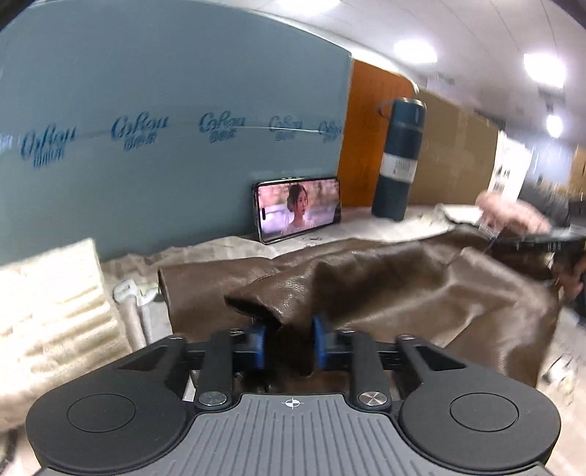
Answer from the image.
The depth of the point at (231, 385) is 2.6 inches.
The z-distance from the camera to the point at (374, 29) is 118.5 inches.
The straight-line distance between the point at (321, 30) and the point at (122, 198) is 189.2 inches.
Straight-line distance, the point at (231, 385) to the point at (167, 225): 9.3 inches.
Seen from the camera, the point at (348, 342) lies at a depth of 3.8 inches.
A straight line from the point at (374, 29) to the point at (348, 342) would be 183.1 inches long.
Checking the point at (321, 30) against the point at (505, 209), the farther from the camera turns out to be the point at (321, 30).
